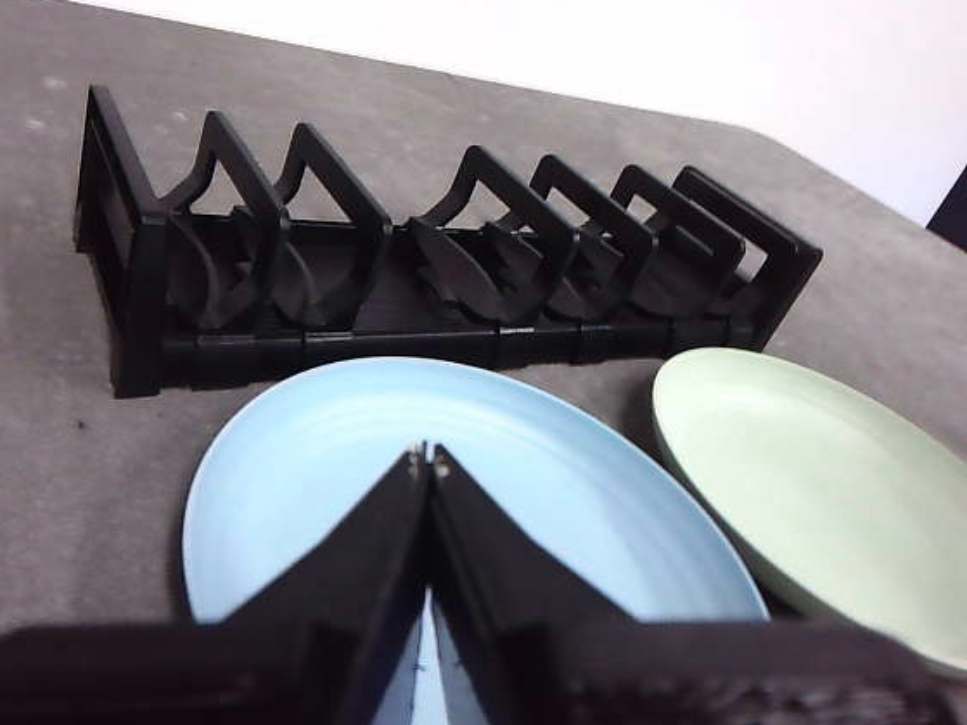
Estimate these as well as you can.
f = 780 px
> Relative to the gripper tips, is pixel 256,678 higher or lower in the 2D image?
Lower.
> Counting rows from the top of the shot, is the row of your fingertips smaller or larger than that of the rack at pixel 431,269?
Larger.
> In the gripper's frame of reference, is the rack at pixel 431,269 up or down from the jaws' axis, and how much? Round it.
6 centimetres down.
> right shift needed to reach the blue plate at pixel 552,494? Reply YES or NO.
YES.
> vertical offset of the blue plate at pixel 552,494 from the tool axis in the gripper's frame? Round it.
12 centimetres down.
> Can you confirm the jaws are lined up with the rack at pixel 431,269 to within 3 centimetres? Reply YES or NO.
NO.
